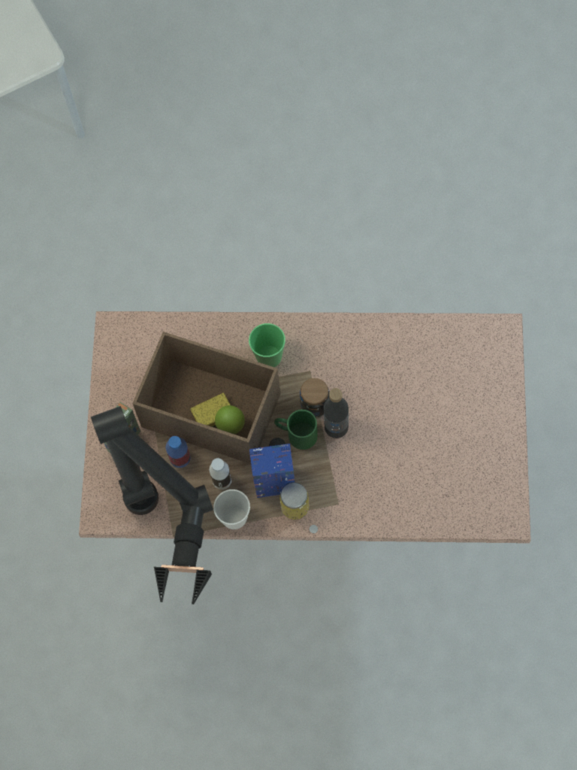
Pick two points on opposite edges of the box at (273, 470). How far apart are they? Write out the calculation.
Physical span ≈ 9.5 cm
Edge pixels: (252, 473), (292, 468)
Span in pixels = √((292 − 252)² + (473 − 468)²) = 40 px
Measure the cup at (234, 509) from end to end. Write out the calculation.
Physical span ≈ 9.6 cm
Edge pixels: (219, 494), (246, 521)
Span in pixels = √((246 − 219)² + (521 − 494)²) = 38 px
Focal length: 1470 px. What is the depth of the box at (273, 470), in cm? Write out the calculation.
Distance = focal length × physical span / span in pixels = 1470 × 9.5 / 40 = 349.1 cm
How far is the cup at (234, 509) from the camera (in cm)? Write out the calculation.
Distance = focal length × physical span / span in pixels = 1470 × 9.6 / 38 = 371.4 cm
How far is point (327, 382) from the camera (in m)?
3.729
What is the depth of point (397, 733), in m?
4.317
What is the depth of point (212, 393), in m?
3.725
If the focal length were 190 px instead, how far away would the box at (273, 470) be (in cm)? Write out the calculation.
Distance = focal length × physical span / span in pixels = 190 × 9.5 / 40 = 45.1 cm
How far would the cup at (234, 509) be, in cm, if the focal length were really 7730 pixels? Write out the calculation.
Distance = focal length × physical span / span in pixels = 7730 × 9.6 / 38 = 1952.8 cm
